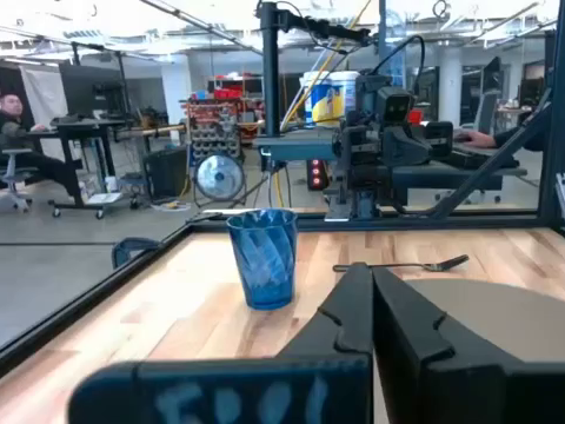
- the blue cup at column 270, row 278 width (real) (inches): 2.3
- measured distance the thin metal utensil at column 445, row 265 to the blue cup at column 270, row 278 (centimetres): 20.3
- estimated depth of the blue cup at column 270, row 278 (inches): 15.1
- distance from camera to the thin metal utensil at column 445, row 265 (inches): 17.5
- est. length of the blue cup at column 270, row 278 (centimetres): 10.5
